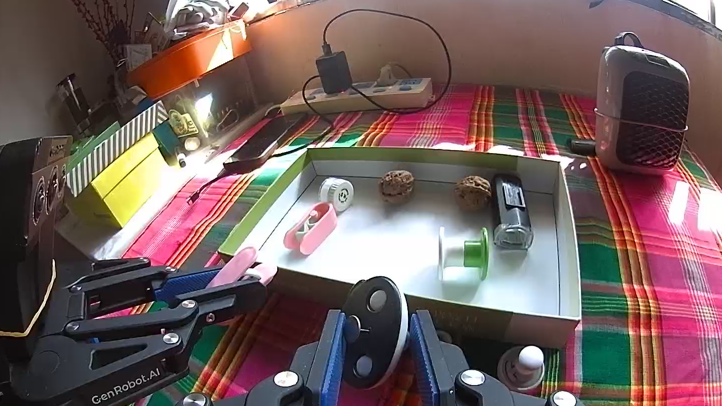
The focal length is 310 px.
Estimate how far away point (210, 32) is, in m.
0.389
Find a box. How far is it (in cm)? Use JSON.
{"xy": [530, 294], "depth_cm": 17.6}
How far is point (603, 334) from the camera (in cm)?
14.4
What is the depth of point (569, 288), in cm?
15.1
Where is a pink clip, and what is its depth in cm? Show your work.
Location: (320, 220)
Edges: (292, 249), (333, 208)
Apparent size = sqrt((333 - 292)^2 + (249 - 208)^2) = 58 px
Physical size: about 4.7 cm
Distance = focal length * physical size / apparent size = 310 * 4.7 / 58 = 25.1 cm
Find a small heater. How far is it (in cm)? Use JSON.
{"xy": [627, 127], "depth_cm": 20.0}
